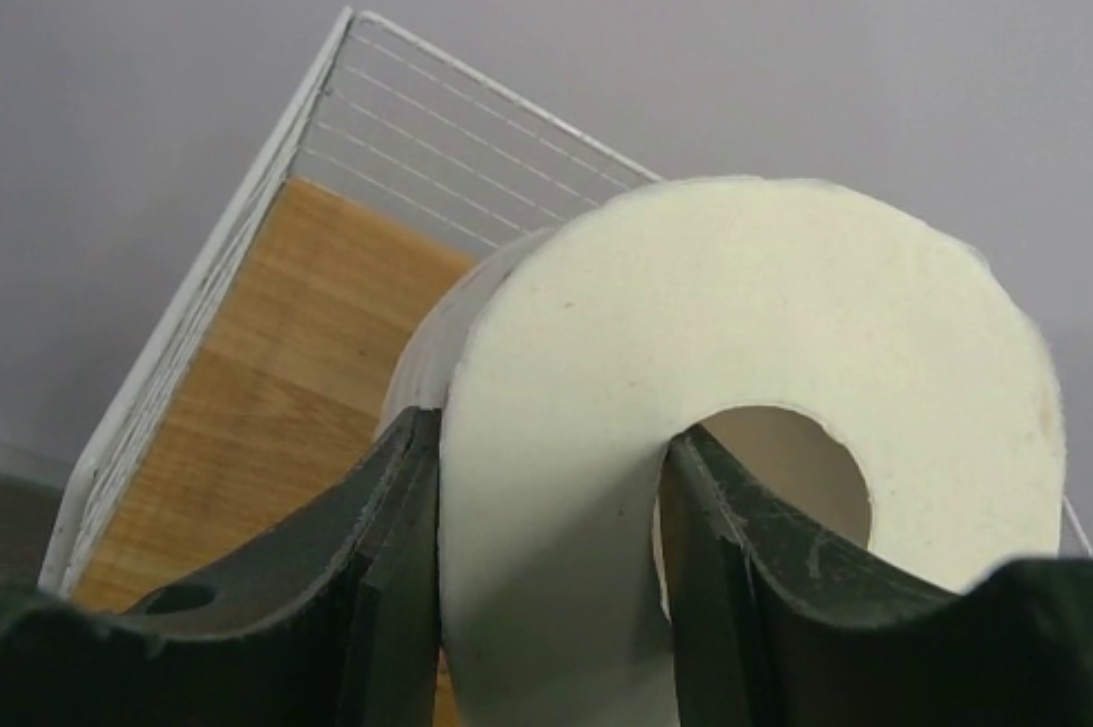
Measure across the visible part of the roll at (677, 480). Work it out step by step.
True span ≈ 9.7 cm
Endpoints: (451, 663), (967, 246)
Span in the image = √((967 - 451)² + (663 - 246)²) = 663 px
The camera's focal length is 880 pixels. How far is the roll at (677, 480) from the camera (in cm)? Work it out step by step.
Distance from the camera = focal length × true span / span in the image = 880 × 9.7 / 663 = 12.9 cm
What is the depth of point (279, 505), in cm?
22.8
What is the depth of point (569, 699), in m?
0.13
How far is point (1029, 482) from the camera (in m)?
0.14
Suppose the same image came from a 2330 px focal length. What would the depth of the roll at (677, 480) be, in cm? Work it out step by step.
Distance from the camera = focal length × true span / span in the image = 2330 × 9.7 / 663 = 34.1 cm
